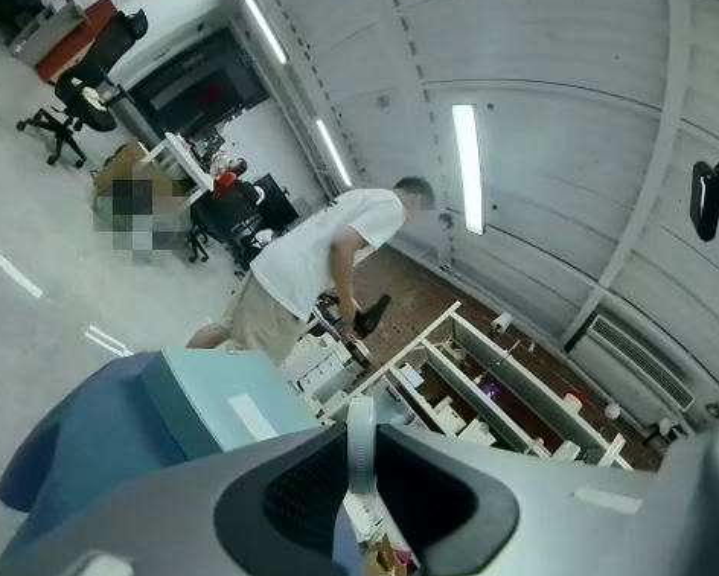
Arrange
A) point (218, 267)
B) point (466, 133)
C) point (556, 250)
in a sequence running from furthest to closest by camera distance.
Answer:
point (218, 267), point (556, 250), point (466, 133)

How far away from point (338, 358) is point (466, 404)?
4.827 ft

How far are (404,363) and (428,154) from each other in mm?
2481

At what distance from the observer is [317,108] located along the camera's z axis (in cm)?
324.5

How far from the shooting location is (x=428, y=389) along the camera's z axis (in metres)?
2.313

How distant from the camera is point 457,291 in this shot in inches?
125.13

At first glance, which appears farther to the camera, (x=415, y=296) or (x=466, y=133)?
(x=415, y=296)

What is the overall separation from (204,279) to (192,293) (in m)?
0.495

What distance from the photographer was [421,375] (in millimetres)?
2444

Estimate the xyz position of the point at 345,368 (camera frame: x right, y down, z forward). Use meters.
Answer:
(-0.161, 0.883, 2.434)

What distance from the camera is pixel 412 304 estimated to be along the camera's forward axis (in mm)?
3303

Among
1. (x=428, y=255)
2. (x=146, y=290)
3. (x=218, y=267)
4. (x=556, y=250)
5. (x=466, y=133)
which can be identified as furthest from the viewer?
(x=428, y=255)

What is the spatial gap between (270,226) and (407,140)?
339.0cm

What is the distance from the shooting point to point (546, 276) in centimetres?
215.4

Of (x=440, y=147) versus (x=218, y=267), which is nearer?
(x=440, y=147)

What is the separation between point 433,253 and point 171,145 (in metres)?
3.682

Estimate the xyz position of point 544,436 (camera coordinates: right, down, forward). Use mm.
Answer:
(1844, 1413, 1619)

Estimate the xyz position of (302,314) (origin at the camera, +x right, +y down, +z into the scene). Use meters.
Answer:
(-0.210, 0.096, 0.827)

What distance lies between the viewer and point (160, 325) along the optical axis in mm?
1180

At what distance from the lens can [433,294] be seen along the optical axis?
3291 mm

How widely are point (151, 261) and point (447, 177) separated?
3092 mm

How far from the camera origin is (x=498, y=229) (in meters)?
2.260

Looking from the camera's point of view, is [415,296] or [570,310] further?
[415,296]
